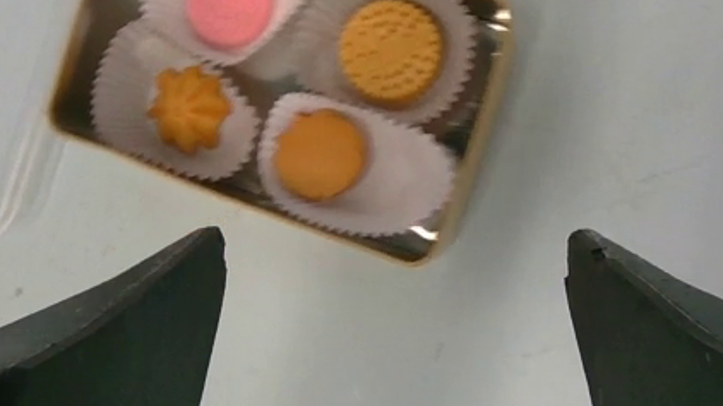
In this photo, the way the round orange cookie located at column 393, row 41 must go, left or right, to reach the plain orange cookie located at column 191, row 110 is left.
The vertical direction in the picture that takes the round orange cookie located at column 393, row 41 to the plain orange cookie located at column 191, row 110 is down.
